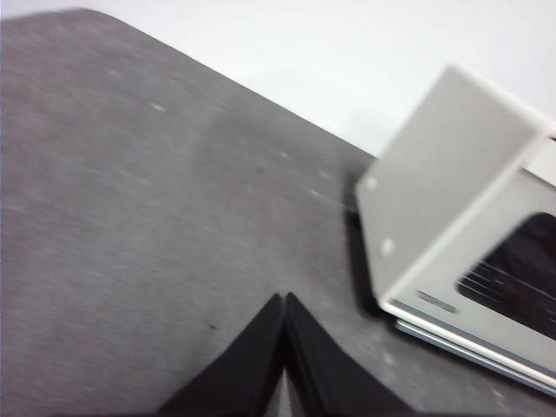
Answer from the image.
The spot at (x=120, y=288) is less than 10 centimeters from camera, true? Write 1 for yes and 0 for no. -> 0
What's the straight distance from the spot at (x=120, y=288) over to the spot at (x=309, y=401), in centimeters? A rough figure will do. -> Roughly 21 centimeters
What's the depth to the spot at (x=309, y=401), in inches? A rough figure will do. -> Roughly 3 inches
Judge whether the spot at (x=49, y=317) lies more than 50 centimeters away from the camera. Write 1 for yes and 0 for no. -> 0
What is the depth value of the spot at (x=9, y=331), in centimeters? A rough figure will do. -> Roughly 20 centimeters
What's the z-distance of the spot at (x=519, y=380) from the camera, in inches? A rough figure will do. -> Roughly 14 inches
